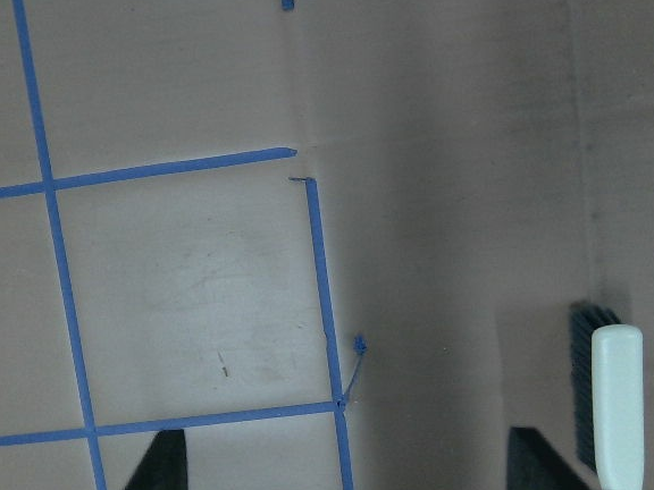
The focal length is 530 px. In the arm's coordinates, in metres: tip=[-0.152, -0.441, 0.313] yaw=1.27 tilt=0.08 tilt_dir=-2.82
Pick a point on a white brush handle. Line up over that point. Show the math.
White brush handle: pixel (619, 341)
Where the gripper would land: (343, 294)
Error right in the picture ≈ 0.219 m
Error up in the picture ≈ -0.034 m
Picture right, in the arm's axes = (cos(yaw), sin(yaw)) = (cos(1.27), sin(1.27)) = (0.296, 0.955)
Picture up, in the arm's axes = (-sin(yaw), cos(yaw)) = (-0.955, 0.296)
Move = error right × picture right + error up × picture up = 0.219 × (0.296, 0.955) + (-0.034) × (-0.955, 0.296) = (0.097, 0.199) m
Target = tip + move = (-0.152, -0.441) + (0.097, 0.199) = (-0.055, -0.242) m
Distance to move = √(0.097² + 0.199²) = 0.221 m
Lined up to begin with (within 0.02 m)? 0.221 ≥ 0.02, so no
